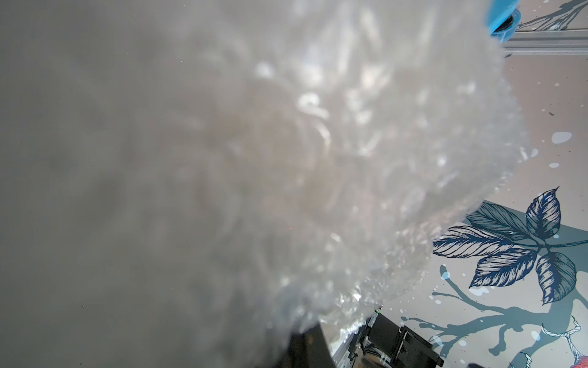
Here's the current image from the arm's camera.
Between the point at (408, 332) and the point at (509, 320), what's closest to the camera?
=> I'd say the point at (408, 332).
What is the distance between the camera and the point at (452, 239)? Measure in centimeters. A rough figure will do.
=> About 67 cm from the camera.
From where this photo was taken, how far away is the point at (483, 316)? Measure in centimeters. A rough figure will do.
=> Maybe 61 cm.
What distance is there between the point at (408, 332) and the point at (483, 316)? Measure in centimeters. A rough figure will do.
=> That's roughly 35 cm.
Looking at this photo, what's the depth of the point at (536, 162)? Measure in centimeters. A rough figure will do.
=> 57 cm from the camera.
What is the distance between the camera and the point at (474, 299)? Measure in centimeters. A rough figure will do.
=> 63 cm or so.
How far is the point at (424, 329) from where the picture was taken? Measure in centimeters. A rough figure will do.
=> Roughly 70 cm.
